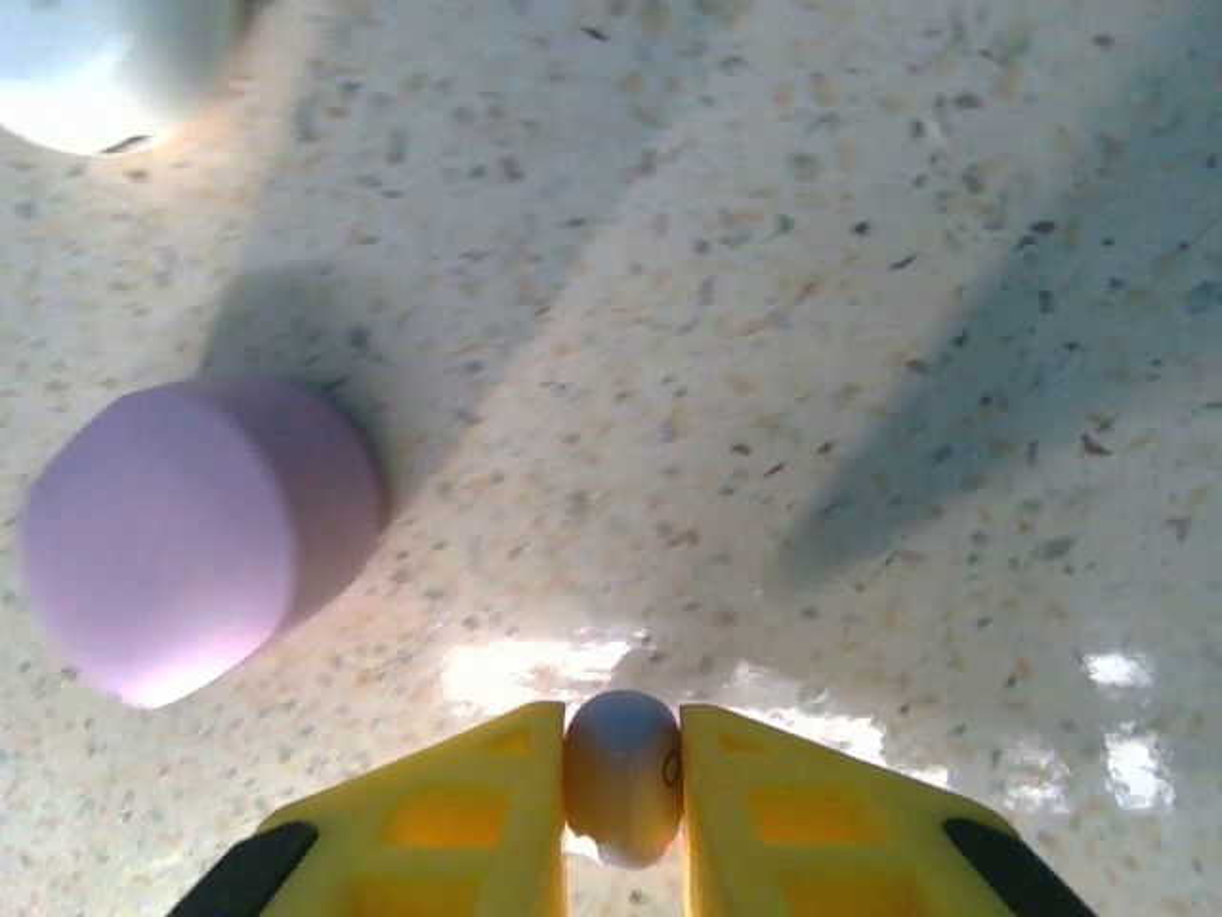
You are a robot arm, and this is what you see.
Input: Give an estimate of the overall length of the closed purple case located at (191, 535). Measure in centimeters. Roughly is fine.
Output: 6 centimeters
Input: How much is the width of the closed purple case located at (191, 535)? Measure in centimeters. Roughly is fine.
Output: 4 centimeters
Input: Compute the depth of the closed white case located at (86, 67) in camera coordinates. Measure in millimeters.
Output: 95 millimeters
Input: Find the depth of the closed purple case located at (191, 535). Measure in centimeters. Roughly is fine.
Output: 10 centimeters
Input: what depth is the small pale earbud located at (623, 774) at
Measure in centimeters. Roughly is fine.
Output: 8 centimeters
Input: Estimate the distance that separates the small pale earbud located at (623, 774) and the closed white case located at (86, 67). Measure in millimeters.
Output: 111 millimeters
